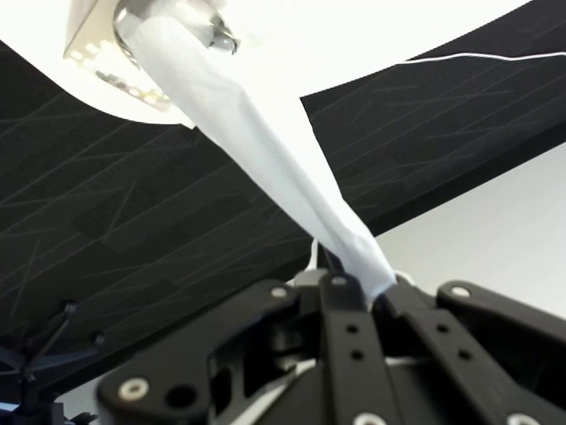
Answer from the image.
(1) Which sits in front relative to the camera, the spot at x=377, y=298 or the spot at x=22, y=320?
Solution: spot at x=377, y=298
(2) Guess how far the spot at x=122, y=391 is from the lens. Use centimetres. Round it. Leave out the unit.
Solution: 8
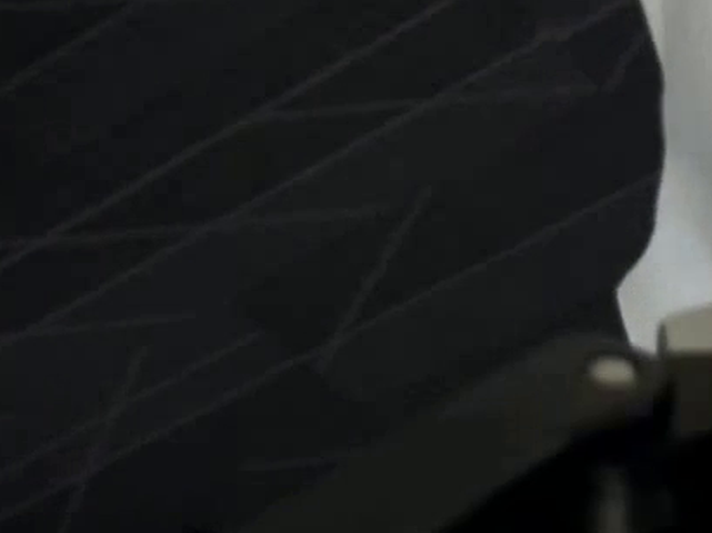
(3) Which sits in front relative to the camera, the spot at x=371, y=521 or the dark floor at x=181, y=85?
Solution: spot at x=371, y=521
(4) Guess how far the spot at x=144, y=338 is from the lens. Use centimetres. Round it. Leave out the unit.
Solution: 181
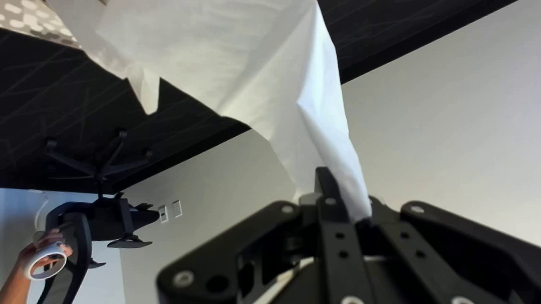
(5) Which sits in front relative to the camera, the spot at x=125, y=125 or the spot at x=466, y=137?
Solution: spot at x=466, y=137
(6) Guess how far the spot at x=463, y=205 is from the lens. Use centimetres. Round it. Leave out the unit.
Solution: 163
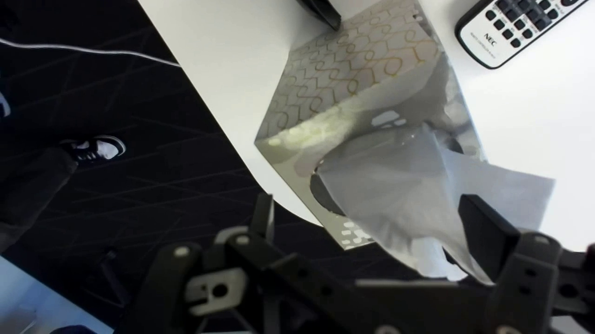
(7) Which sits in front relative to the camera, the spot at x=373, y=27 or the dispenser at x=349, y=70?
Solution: dispenser at x=349, y=70
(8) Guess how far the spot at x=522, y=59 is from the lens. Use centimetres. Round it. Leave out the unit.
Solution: 28
